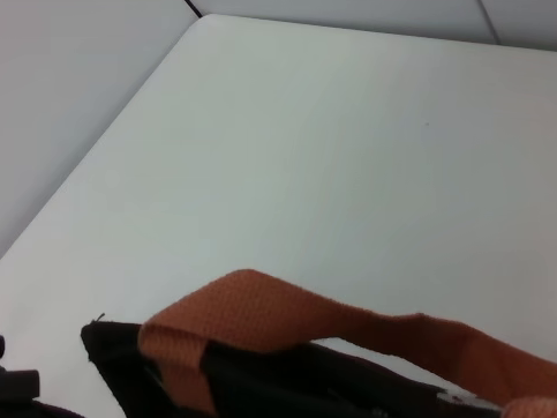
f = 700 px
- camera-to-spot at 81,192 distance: 74.8 cm
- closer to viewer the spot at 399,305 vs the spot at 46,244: the spot at 399,305
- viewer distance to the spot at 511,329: 39.7 cm
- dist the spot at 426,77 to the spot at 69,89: 40.2 cm
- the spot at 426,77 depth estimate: 55.1 cm
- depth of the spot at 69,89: 75.8 cm
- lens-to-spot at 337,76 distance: 61.6 cm
